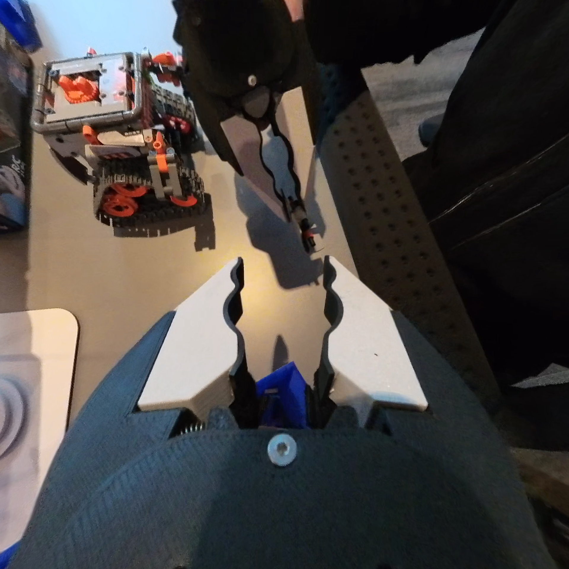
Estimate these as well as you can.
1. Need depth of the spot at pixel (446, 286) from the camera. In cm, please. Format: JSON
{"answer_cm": 27}
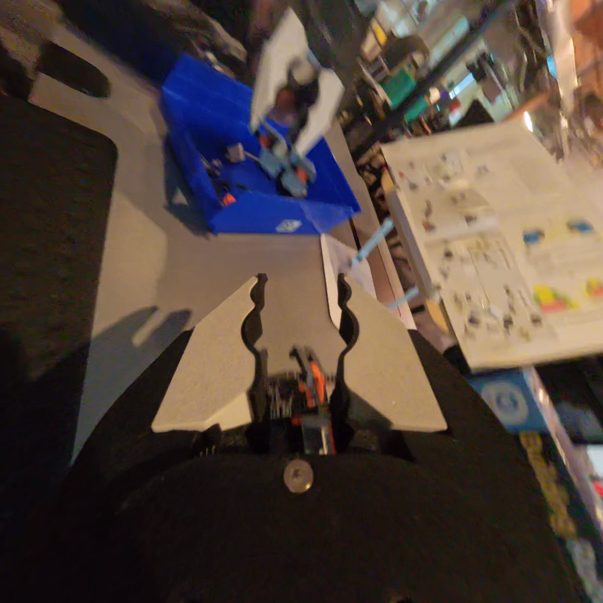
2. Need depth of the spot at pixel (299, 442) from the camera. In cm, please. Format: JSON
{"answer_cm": 29}
